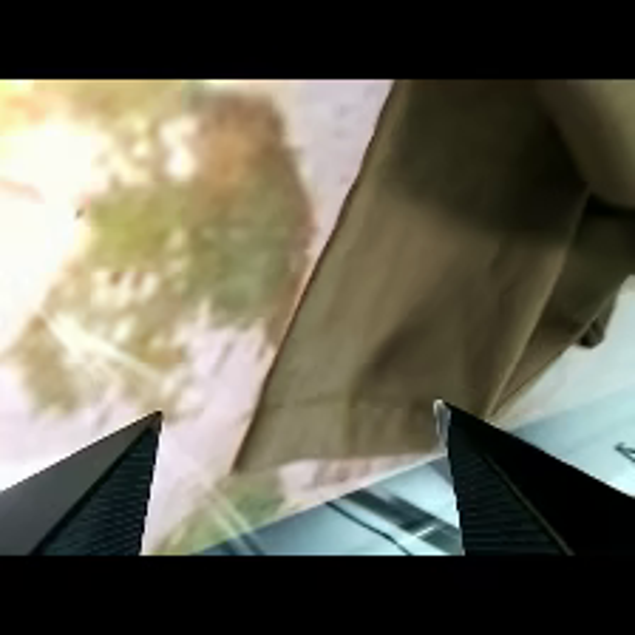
1. What is the depth value of the spot at column 545, row 429? Roughly is fine.
16 in.
2. If I'm looking through this camera, how far away is the spot at column 585, row 443? Roughly is fine.
18 in.
3. From where the camera stands, is the spot at column 265, row 517 or the spot at column 358, row 534 closer?
The spot at column 265, row 517.
4. What depth does the camera see the spot at column 381, row 534 at? Roughly is fine.
13 in.
5. How far away does the spot at column 355, row 494 sit from the point where this was shot? Roughly is fine.
12 in.
6. Measure how far the spot at column 545, row 429 and the spot at column 307, row 531 are from each other. Roughly is fine.
7 in.
